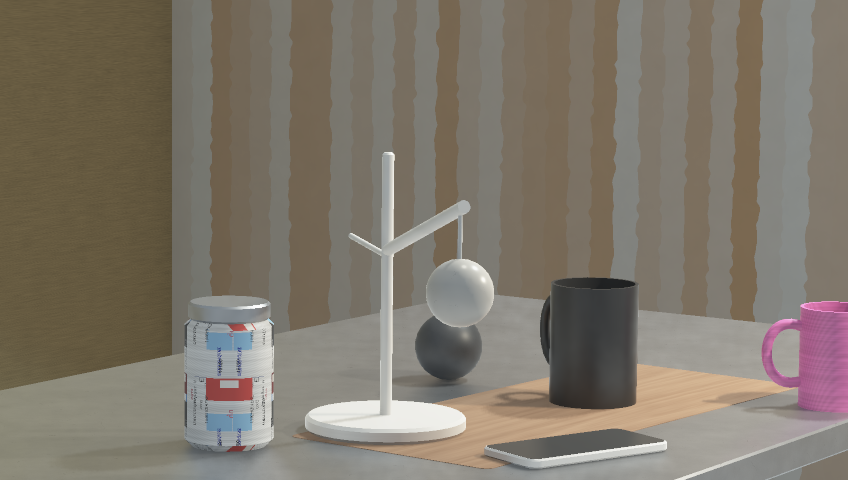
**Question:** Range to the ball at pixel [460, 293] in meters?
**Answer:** 2.22 metres.

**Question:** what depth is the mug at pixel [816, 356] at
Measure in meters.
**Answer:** 2.53 metres.

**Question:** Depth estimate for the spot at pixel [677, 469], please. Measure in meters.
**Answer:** 2.27 metres.

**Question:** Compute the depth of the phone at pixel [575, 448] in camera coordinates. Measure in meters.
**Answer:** 2.30 metres.

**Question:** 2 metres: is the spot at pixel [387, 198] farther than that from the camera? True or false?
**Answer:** True.

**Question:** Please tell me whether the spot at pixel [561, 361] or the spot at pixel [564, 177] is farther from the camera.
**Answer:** The spot at pixel [564, 177].

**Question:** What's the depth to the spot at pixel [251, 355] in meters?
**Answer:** 2.31 metres.

